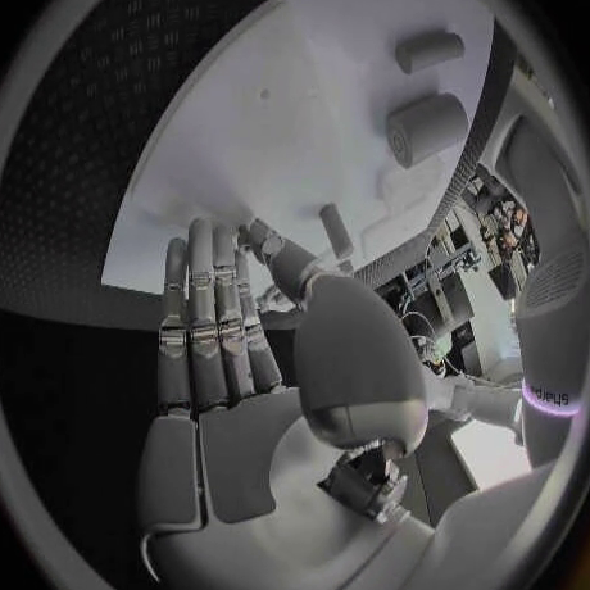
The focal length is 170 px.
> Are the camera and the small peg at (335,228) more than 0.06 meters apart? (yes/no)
yes
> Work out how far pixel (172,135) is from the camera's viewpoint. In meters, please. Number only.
0.056
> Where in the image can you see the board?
(280,126)
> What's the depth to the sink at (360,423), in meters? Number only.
not found
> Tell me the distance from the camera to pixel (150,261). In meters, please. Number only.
0.114
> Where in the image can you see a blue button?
not visible
